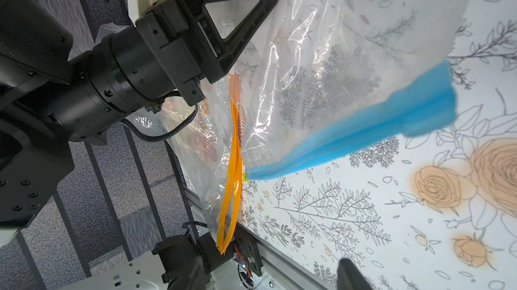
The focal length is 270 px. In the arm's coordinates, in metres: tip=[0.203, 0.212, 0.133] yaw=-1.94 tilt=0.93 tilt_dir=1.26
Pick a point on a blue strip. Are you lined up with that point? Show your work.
Blue strip: pixel (420, 108)
Spot straight below the gripper: (435, 150)
Error right in the picture ≈ -0.015 m
Error up in the picture ≈ 0.021 m
Picture right, in the arm's axes = (cos(yaw), sin(yaw)) = (cos(-1.94), sin(-1.94)) = (-0.361, -0.933)
Picture up, in the arm's axes = (-sin(yaw), cos(yaw)) = (0.933, -0.361)
Move = error right × picture right + error up × picture up = -0.015 × (-0.361, -0.933) + 0.021 × (0.933, -0.361) = (0.025, 0.006) m
Goal = tip + move = (0.203, 0.212) + (0.025, 0.006) = (0.228, 0.218) m
Distance to move = √(0.025² + 0.006²) = 0.026 m
Lined up (within 0.02 m)? 0.026 ≥ 0.02, so no
